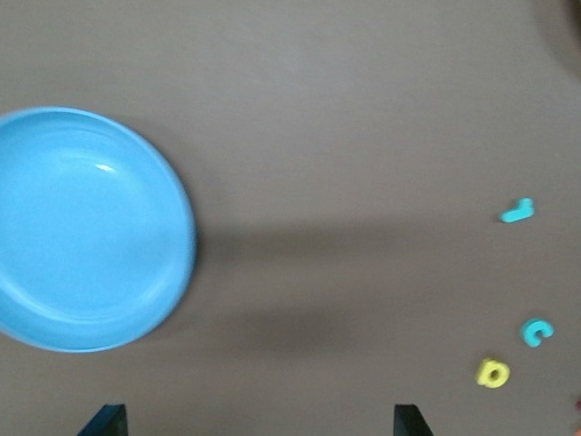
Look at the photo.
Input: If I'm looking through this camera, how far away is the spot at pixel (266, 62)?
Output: 36.5 centimetres
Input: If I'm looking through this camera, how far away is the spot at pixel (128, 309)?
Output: 38.0 centimetres
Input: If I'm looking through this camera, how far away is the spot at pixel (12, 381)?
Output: 39.8 centimetres
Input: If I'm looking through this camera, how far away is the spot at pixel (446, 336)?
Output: 40.6 centimetres
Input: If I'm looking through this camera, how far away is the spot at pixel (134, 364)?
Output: 39.9 centimetres
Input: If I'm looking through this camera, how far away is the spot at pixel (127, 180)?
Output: 36.9 centimetres
